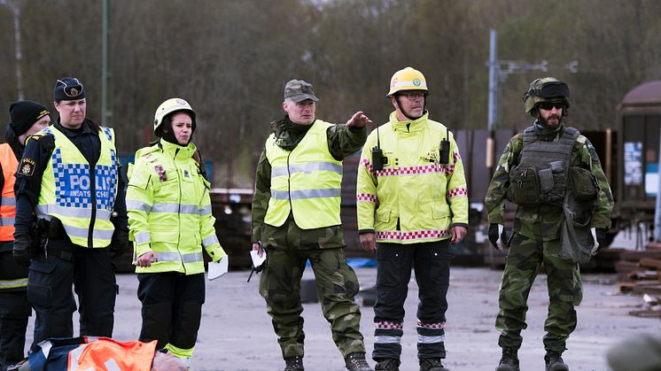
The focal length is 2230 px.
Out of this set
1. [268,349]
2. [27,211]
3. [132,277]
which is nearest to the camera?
[27,211]

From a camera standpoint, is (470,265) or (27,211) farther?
(470,265)

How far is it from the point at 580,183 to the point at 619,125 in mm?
30701

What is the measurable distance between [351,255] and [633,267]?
12163mm

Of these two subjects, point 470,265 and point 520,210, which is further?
point 470,265

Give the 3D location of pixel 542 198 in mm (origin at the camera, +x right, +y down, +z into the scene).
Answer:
(1518, 95, 15979)

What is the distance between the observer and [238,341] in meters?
21.7

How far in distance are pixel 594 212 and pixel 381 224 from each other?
154cm

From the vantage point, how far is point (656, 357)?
5195 mm

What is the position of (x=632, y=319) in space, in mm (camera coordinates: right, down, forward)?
(3494, 1550, 25872)

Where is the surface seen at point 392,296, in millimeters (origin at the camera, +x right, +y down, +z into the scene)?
(438, 787, 15878)

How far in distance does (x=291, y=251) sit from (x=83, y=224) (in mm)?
1776

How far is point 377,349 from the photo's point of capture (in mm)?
15835

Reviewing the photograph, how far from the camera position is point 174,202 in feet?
49.4

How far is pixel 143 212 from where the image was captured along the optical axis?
14883mm

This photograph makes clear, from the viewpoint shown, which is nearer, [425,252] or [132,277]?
[425,252]

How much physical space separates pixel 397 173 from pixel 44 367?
3743mm

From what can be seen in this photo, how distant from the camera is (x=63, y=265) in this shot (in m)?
14.5

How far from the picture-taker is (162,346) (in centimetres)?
1485

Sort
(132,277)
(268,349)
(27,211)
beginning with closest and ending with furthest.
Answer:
(27,211), (268,349), (132,277)

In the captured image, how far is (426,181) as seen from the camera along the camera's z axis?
15.9 metres

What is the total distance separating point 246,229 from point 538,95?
87.7 feet

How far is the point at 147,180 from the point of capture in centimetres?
1493
